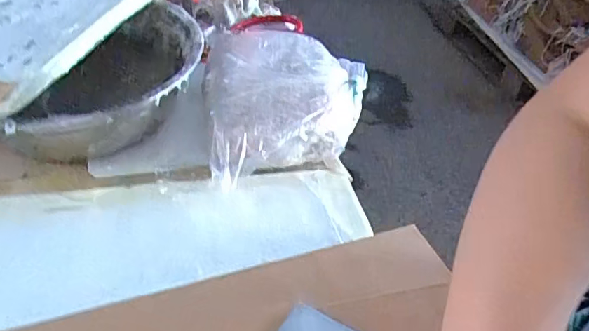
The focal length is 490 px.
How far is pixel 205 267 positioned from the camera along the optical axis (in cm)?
36.8

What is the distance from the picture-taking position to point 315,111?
427 millimetres

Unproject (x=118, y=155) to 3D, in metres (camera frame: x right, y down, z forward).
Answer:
(-0.155, -0.009, 0.434)

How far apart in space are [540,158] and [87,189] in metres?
0.343

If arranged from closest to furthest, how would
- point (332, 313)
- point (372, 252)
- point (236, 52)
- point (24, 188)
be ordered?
point (332, 313) < point (372, 252) < point (24, 188) < point (236, 52)

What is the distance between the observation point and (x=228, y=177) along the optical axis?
1.349 ft

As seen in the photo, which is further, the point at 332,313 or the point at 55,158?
the point at 55,158

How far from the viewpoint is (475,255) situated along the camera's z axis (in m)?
0.290

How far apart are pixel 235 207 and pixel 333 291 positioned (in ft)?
0.388

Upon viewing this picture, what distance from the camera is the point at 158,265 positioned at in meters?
0.368

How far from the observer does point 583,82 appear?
27.6cm

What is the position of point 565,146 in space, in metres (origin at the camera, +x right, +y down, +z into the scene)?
(0.152, -0.010, 0.275)

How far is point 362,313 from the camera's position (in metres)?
0.326

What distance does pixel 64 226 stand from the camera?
38.6cm

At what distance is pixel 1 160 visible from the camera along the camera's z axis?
0.423 metres

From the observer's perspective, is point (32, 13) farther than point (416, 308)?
Yes

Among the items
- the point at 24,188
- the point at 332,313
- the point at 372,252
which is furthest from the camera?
the point at 24,188

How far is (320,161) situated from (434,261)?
0.143 metres

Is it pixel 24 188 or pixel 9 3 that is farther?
pixel 9 3

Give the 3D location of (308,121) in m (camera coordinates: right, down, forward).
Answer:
(0.012, -0.038, 0.421)

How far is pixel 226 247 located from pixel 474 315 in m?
0.187

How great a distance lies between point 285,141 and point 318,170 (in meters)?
0.053

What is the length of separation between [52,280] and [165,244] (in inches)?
3.24
